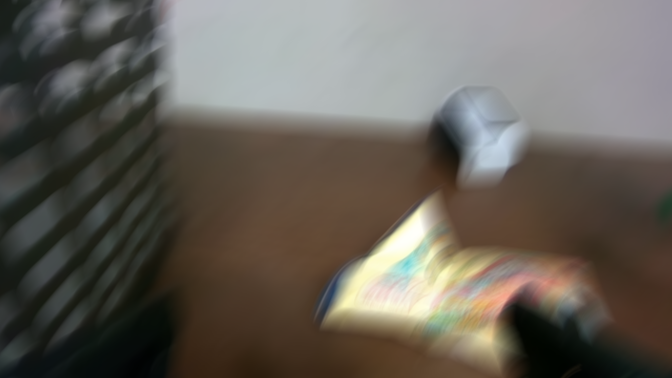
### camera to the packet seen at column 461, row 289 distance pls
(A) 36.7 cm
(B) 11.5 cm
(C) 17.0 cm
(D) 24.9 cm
(D) 24.9 cm

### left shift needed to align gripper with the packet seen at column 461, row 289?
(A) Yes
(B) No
(B) No

